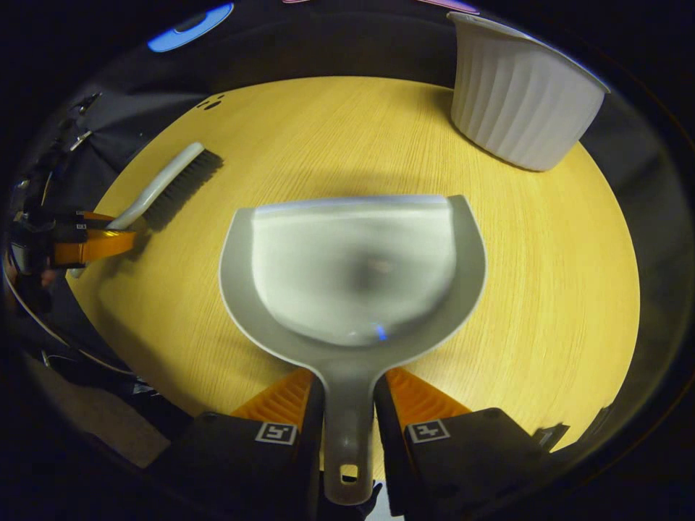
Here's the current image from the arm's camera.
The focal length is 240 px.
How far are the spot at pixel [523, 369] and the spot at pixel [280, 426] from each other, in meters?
As the crow flies, the spot at pixel [523, 369] to the spot at pixel [280, 426] is 0.209 meters.
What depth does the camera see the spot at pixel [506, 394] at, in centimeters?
From the viewpoint of this photo, the spot at pixel [506, 394] is 14.0 centimeters away.
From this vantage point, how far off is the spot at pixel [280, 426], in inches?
Along the camera's viewing axis, the spot at pixel [280, 426] is 2.6 inches out.
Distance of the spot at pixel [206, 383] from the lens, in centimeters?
In this image, the depth of the spot at pixel [206, 383] is roughly 17.4 centimeters.
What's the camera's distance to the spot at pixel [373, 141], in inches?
Looking through the camera, the spot at pixel [373, 141] is about 9.0 inches away.
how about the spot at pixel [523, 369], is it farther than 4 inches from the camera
Yes.
